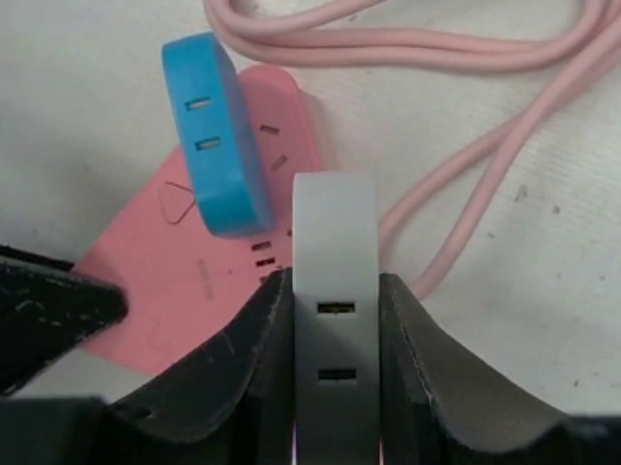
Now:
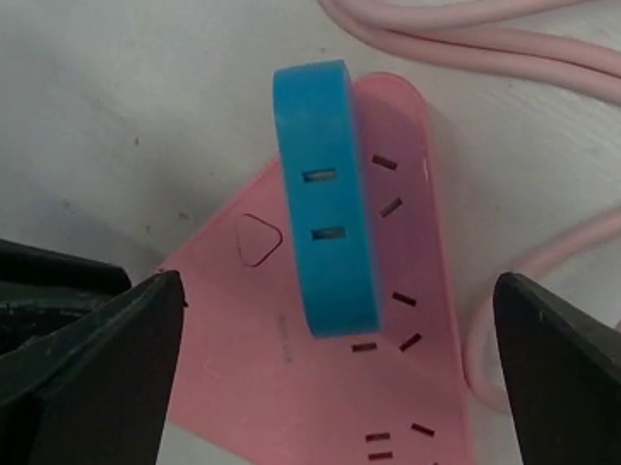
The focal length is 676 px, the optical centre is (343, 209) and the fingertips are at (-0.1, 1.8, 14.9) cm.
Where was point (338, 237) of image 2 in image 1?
[215, 145]
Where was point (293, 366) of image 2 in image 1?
[214, 301]
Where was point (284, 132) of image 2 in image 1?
[171, 80]
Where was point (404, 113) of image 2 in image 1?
[281, 91]
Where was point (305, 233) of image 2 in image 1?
[191, 147]
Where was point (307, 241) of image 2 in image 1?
[193, 153]
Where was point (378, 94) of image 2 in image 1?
[259, 79]
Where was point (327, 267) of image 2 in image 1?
[211, 173]
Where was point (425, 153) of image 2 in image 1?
[301, 121]
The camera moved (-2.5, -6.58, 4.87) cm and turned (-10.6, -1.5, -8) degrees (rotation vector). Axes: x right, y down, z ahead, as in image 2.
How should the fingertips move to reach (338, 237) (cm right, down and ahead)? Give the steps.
Match in image 1: (215, 145)
Lens distortion: small
With the camera's turn undone = (215, 145) rotated by (10.6, 1.5, 8) degrees = (248, -1)
Parallax in y = -1 − 237 = -238 px
Pixels from centre = -1 − 209 = -210 px
Depth = (focal length × move down − pixels from centre × move ahead) / parallax = (676 × (-6.58) − (-210) × 4.87) / (-238) = (-4448.08 − (-1022.7)) / (-238) = -3425.38 / (-238) = 14.4 cm
Right of the camera = (x − centre x) × depth / focal length = (338 − 343) × 14.4 / 676 = -0.1 cm
Down from the camera = (y − centre y) × depth / focal length = (237 − 209) × 14.4 / 676 = 0.6 cm
Offset = (right, down, depth) − fingertips = (-0.1, 0.6, 14.4) − (-0.1, 1.8, 14.9) = (0.0, -1.2, -0.5) cm
Would the fingertips close on that exact spot? maybe
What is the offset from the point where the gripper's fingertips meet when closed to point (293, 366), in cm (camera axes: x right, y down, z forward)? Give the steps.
Match in image 1: (214, 301)
Lens distortion: small
With the camera's turn undone = (214, 301) rotated by (10.6, 1.5, 8) degrees = (230, 158)
Parallax in y = 158 − 366 = -208 px
Pixels from centre = 158 − 209 = -51 px
Depth = (focal length × move down − pixels from centre × move ahead) / parallax = (676 × (-6.58) − (-51) × 4.87) / (-208) = (-4448.08 − (-248.37)) / (-208) = -4199.71 / (-208) = 20.2 cm
Right of the camera = (x − centre x) × depth / focal length = (293 − 343) × 20.2 / 676 = -1.5 cm
Down from the camera = (y − centre y) × depth / focal length = (366 − 209) × 20.2 / 676 = 4.7 cm
Offset = (right, down, depth) − fingertips = (-1.5, 4.7, 20.2) − (-0.1, 1.8, 14.9) = (-1.4, 2.9, 5.3) cm
Would the fingertips close on that exact spot? no
